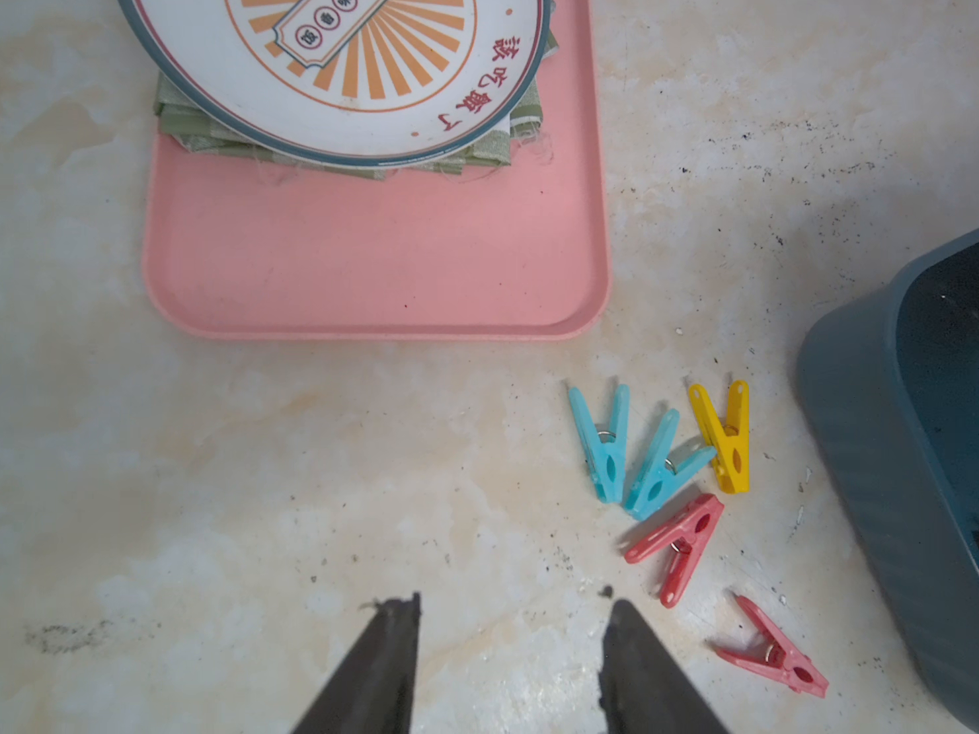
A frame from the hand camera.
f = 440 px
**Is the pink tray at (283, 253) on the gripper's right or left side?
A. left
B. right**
A

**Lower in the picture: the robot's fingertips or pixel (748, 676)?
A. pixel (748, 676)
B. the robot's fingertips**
A

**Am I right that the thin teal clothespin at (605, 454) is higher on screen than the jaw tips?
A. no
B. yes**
B

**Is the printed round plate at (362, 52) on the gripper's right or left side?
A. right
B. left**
B

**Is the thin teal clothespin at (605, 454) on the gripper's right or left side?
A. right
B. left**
A

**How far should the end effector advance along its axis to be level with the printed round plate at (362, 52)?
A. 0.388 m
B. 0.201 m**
B

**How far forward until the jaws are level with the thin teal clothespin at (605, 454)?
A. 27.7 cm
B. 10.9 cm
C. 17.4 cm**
B

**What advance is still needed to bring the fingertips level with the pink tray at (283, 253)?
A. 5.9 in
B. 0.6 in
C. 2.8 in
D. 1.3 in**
A

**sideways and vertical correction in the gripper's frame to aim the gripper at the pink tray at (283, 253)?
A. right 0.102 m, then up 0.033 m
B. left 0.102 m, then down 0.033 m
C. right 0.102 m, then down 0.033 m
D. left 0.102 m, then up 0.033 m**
D

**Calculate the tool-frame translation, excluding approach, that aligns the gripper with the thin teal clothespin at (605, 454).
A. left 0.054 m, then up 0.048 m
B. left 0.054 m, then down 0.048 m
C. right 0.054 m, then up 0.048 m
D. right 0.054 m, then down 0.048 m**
D

